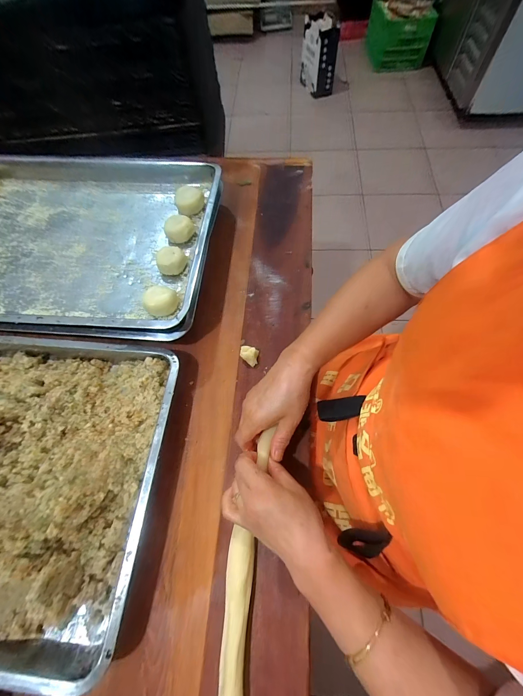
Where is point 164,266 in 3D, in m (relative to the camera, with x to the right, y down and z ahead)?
(-0.168, -0.140, 0.497)

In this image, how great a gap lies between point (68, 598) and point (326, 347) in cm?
41.7

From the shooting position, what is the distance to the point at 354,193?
69.78 inches

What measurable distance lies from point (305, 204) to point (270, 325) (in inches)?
12.51

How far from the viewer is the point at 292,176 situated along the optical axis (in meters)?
0.65

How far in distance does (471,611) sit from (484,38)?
1909 mm

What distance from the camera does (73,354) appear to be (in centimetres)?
45.8

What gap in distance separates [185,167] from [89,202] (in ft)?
0.71

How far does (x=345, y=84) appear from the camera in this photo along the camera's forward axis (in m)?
2.04

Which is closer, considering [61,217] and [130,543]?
[130,543]

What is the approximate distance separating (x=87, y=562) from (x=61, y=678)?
9.7 centimetres

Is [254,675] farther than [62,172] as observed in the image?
No

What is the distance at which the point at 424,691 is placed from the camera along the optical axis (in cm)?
20.7

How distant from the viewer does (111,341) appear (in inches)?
18.29

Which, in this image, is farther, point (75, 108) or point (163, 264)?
point (75, 108)

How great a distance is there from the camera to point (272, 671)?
0.30 meters

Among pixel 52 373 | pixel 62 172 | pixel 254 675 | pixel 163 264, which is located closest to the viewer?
pixel 254 675

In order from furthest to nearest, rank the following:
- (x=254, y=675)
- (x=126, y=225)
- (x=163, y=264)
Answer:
(x=126, y=225), (x=163, y=264), (x=254, y=675)

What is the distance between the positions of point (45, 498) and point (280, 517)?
0.896ft

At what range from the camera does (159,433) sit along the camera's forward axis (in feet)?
1.24

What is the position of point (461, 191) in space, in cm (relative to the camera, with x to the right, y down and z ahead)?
(120.7, -93.7, 171.2)

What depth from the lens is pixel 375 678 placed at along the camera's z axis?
22.1 centimetres

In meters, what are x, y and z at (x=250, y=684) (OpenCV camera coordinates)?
(-0.012, 0.377, 0.295)
